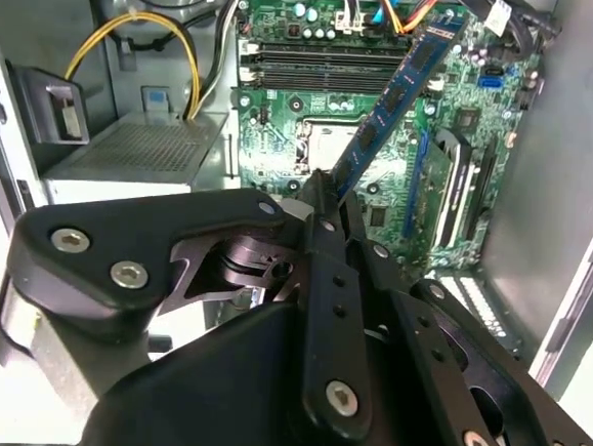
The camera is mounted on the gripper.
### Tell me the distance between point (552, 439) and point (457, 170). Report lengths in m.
I get 0.238m.

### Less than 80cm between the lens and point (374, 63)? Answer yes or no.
yes

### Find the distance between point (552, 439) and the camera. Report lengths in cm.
Roughly 8.2cm from the viewpoint.

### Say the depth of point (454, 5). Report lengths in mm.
303mm.

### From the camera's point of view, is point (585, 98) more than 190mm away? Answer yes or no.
yes

